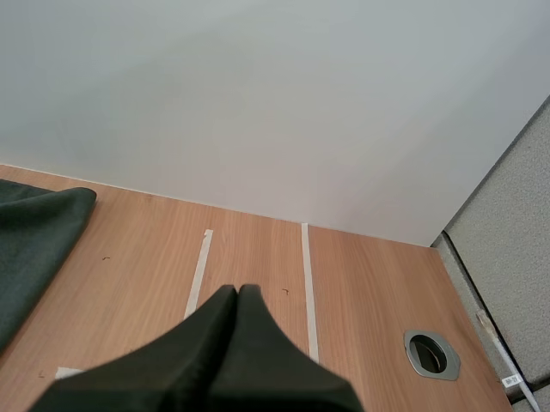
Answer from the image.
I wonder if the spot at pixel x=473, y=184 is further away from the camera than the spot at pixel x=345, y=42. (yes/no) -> yes
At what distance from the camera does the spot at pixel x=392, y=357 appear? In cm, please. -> 44.9
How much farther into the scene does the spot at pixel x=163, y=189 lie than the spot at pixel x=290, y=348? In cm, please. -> 49.4
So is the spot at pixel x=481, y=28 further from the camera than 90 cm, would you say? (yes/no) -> no
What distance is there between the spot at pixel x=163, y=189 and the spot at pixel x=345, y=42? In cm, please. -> 36.3
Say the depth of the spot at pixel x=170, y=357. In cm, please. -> 6.2
